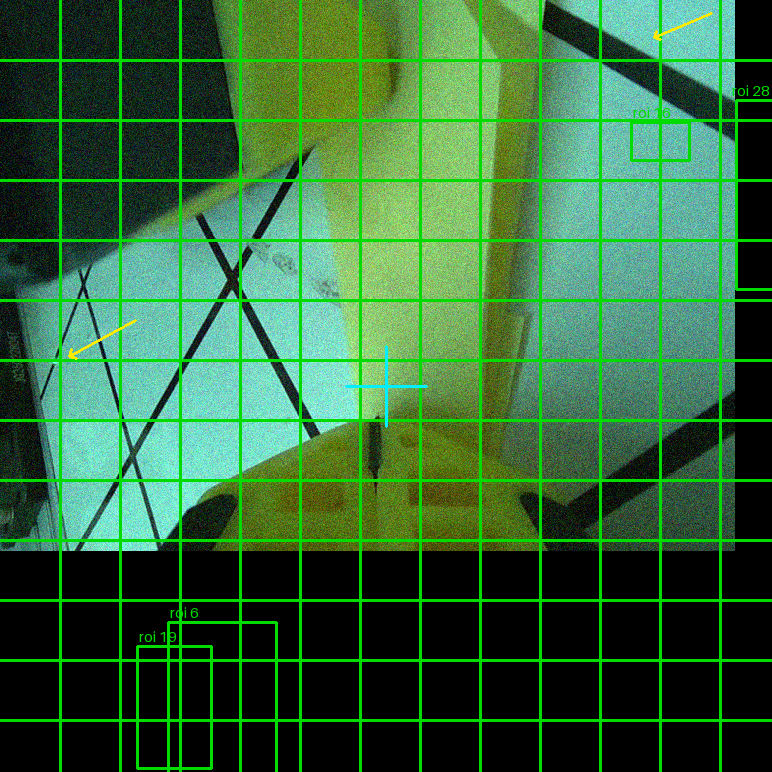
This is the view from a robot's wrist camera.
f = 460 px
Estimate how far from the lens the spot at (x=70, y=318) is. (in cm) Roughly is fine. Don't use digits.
Twenty-five centimetres
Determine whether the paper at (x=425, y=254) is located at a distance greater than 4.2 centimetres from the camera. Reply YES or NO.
YES
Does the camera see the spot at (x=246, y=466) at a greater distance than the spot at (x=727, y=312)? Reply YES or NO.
YES
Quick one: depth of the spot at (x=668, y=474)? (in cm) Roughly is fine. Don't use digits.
Six centimetres
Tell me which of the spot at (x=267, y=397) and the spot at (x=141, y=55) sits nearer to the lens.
The spot at (x=141, y=55)
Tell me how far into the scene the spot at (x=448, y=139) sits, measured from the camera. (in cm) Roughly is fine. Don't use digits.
Eight centimetres
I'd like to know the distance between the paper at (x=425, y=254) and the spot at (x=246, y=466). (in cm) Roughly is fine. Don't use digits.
Nine centimetres
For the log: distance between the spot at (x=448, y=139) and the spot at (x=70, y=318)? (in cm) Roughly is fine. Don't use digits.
Twenty-five centimetres
